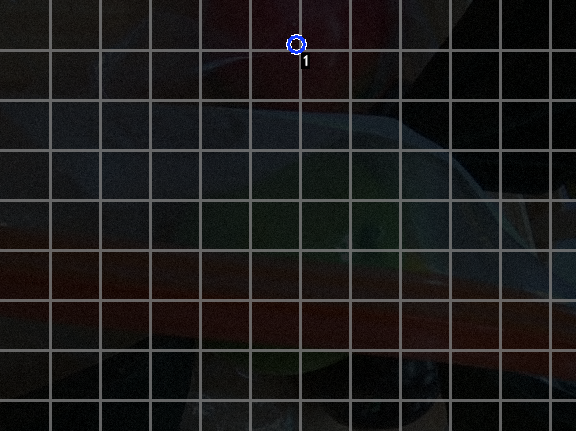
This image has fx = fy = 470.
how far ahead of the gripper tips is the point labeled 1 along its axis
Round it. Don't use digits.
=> Nine centimetres
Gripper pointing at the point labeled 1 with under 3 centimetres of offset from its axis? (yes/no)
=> No
